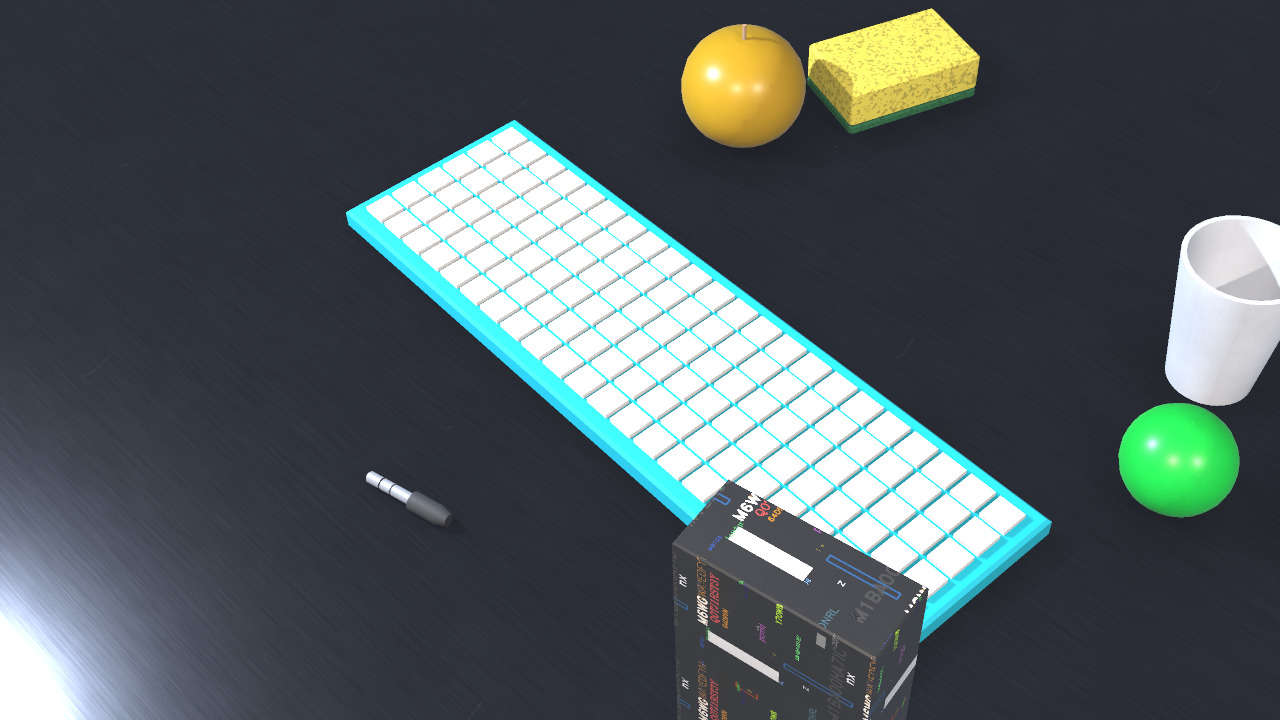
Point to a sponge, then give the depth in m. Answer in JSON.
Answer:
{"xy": [892, 70], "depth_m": 0.993}

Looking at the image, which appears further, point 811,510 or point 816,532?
point 811,510

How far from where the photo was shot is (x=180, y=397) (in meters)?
0.87

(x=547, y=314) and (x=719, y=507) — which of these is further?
(x=547, y=314)

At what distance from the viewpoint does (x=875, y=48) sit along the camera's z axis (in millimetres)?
1010

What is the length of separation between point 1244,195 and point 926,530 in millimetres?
344

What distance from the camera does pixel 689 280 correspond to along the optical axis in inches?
35.13

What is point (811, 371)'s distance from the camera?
842mm

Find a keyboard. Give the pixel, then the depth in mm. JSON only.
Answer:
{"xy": [686, 366], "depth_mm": 851}

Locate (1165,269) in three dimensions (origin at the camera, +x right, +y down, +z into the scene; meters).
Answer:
(0.305, -0.053, 0.909)

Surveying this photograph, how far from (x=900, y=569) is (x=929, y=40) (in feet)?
1.34

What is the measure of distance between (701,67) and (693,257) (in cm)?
12.8

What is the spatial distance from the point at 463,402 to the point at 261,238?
192 millimetres

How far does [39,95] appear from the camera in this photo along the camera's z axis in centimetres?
105.9

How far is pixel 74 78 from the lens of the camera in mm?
1071

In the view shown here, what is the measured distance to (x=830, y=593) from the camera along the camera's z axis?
54.2 cm

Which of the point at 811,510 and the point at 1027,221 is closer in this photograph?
the point at 811,510

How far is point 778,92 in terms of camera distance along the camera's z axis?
0.95m

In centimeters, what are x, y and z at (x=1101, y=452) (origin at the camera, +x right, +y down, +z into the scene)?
(24.1, 4.8, 81.9)
